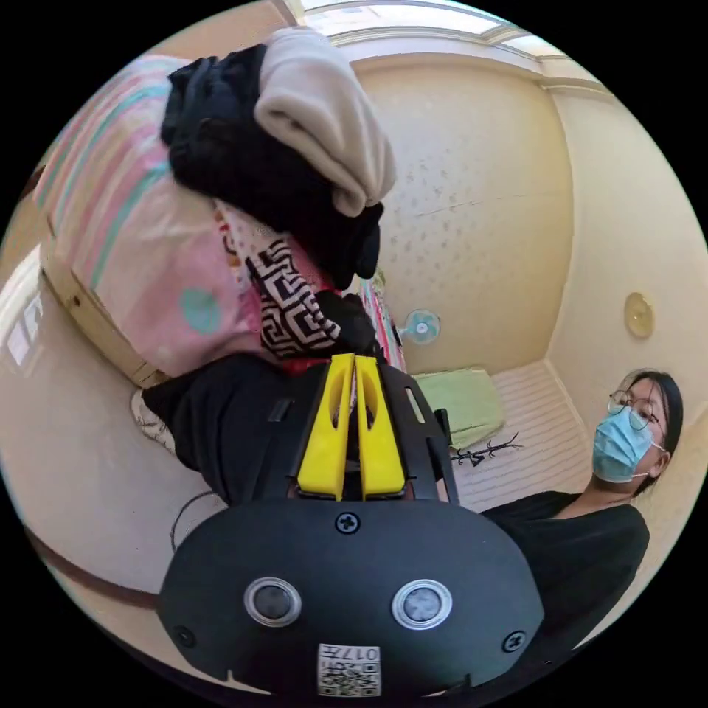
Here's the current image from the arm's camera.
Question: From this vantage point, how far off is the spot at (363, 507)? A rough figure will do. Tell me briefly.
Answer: Approximately 5cm.

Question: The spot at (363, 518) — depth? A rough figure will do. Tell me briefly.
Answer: 5cm, roughly.

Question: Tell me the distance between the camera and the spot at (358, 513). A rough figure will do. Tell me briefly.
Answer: The spot at (358, 513) sits about 5cm away.

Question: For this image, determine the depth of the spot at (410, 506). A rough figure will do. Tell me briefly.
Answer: Looks like 5cm.

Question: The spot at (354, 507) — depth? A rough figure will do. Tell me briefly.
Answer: Depth: 5cm.

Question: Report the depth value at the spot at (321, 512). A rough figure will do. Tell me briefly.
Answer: 5cm or so.

